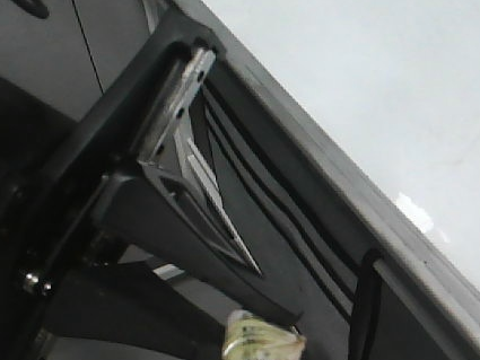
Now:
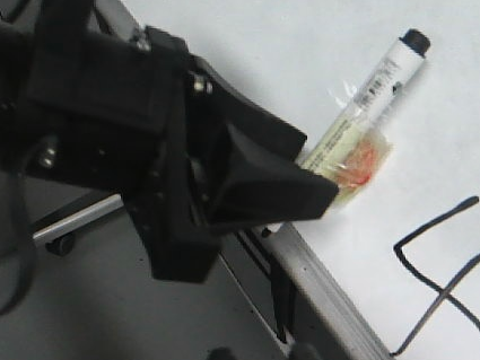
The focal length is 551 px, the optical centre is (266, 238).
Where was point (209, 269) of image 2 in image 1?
moved
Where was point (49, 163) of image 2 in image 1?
moved
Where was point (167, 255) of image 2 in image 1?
moved
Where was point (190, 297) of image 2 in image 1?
out of view
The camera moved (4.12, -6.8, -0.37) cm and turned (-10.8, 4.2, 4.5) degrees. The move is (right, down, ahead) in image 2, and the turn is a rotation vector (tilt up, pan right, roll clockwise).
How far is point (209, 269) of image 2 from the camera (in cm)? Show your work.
In image 1: it moved, so can't triangulate
Depth by eye ~ 20.6 cm
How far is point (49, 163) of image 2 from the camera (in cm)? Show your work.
In image 1: it moved, so can't triangulate
Depth by eye ~ 20.5 cm
